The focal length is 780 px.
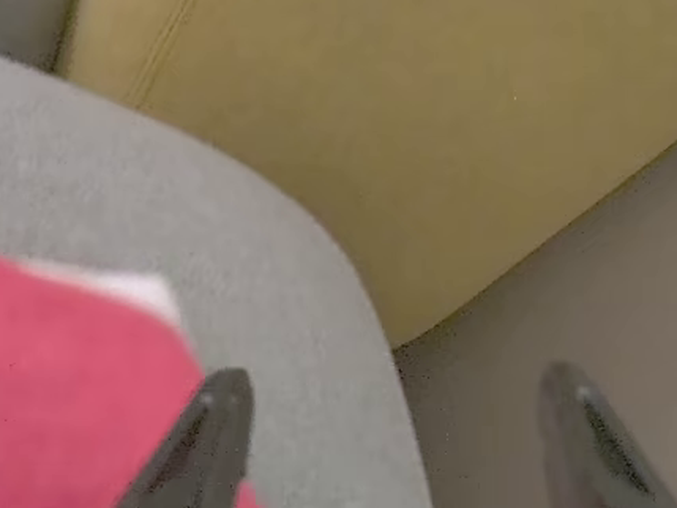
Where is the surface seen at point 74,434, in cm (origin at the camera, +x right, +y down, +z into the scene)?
(-6.7, 4.6, 19.9)

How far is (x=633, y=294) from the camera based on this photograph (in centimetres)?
46.6

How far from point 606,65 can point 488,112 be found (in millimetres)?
59

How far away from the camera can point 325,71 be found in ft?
1.172

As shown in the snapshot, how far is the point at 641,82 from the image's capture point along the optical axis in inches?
15.01

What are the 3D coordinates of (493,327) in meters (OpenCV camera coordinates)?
(0.110, 0.053, 0.549)

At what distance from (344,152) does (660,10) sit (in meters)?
0.157

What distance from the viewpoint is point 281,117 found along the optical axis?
374 millimetres

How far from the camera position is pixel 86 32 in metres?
0.420

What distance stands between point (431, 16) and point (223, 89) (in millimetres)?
100

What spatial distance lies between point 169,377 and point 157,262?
0.173 feet

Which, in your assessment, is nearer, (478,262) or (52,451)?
(52,451)

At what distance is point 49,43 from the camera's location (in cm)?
43.5

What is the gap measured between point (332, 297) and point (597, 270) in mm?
242

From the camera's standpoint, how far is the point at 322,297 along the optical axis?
308 millimetres

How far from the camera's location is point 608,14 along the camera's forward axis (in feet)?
1.143

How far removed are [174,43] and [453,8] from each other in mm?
126

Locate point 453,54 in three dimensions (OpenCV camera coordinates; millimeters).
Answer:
(52, -88, 355)

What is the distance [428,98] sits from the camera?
37.1 cm
